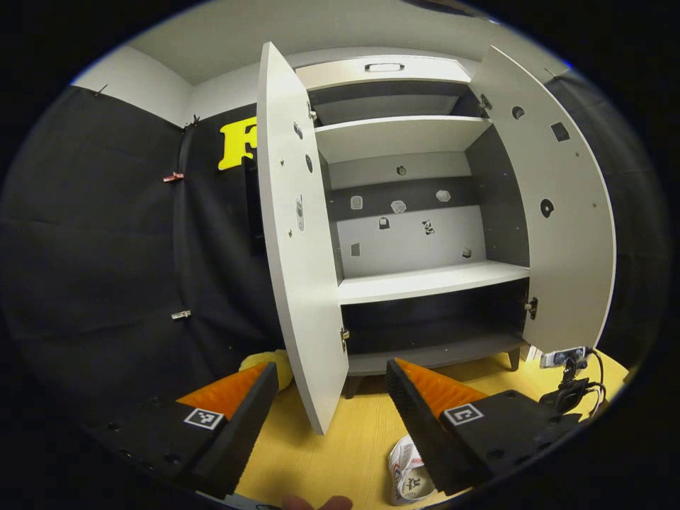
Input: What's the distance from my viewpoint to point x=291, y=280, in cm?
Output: 23.3 centimeters.
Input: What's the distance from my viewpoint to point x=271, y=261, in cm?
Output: 21.4 centimeters.
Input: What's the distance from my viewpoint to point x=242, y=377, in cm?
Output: 11.3 centimeters.
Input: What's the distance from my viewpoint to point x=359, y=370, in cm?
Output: 44.8 centimeters.
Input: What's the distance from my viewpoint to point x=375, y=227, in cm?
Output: 68.6 centimeters.
